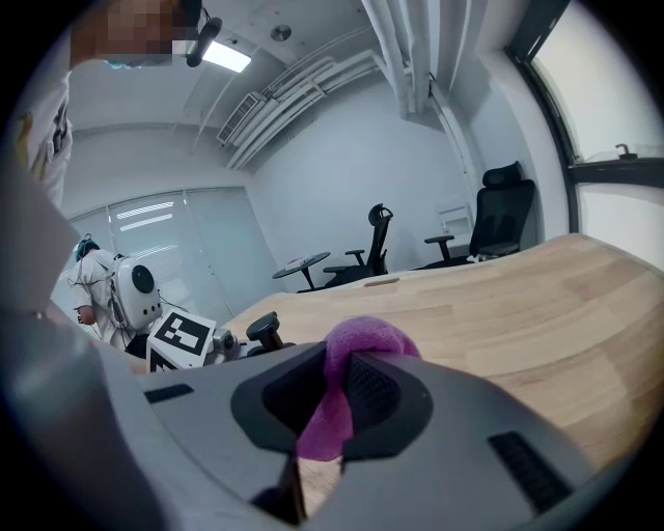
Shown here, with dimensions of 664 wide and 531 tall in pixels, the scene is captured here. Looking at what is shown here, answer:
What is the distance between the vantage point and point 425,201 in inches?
62.78

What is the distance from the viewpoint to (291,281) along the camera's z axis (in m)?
2.810

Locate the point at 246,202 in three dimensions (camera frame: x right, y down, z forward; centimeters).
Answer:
(-153.0, -108.4, 236.5)

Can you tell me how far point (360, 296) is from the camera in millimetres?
445

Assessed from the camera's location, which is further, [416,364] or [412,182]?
[412,182]

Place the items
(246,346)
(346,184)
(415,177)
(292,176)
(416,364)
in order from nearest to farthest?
(416,364), (246,346), (415,177), (346,184), (292,176)

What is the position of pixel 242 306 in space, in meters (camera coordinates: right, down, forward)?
(-1.360, 0.588, 2.046)

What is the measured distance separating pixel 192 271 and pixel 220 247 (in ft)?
1.699

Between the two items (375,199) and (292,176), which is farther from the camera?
(292,176)

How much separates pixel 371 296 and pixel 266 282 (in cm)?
241.4

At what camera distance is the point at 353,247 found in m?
2.141

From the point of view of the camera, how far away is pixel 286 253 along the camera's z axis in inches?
103.75

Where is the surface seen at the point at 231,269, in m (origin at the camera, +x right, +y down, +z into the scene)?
(-1.505, 0.045, 2.028)

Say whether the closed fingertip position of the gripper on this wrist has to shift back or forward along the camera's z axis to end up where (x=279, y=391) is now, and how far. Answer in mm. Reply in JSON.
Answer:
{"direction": "back", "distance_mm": 46}

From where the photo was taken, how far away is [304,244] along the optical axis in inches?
95.86

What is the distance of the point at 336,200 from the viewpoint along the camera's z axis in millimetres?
2024

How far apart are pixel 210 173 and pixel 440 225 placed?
3324 millimetres

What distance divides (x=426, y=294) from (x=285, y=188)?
254.1cm

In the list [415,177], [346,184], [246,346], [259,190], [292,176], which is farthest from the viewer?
[259,190]

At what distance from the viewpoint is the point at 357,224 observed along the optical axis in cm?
201.9

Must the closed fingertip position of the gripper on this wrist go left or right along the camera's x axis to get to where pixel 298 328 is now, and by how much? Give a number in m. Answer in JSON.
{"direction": "left", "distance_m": 0.093}

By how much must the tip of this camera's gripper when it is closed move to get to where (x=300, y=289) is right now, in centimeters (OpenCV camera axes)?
(-64.1, 38.3, 269.5)

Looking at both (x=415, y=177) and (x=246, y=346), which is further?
(x=415, y=177)

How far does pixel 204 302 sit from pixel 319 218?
6.316 ft

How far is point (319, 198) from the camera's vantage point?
2110 millimetres

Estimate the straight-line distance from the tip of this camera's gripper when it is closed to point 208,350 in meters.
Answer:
0.149

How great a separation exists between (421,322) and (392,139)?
2.086 metres
